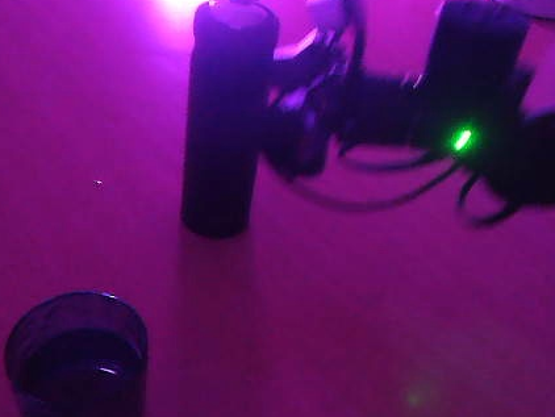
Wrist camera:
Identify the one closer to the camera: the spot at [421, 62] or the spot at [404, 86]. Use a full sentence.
The nearer to the camera, of the spot at [421, 62] and the spot at [404, 86], is the spot at [404, 86].
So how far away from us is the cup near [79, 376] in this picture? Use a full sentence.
The distance between the lens and the cup near [79, 376] is 40.2 centimetres.
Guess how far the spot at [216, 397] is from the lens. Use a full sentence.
The depth of the spot at [216, 397] is 43.5 centimetres.
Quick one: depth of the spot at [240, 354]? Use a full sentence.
The depth of the spot at [240, 354] is 46.5 centimetres.
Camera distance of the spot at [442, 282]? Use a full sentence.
Relative to the camera, the spot at [442, 282] sits at a depth of 55.5 centimetres.
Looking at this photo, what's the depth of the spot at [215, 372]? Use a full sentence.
The estimated depth of the spot at [215, 372] from the camera is 45.1 centimetres.
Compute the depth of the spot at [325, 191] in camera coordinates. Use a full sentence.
Measured from the camera, the spot at [325, 191] is 62.6 centimetres away.
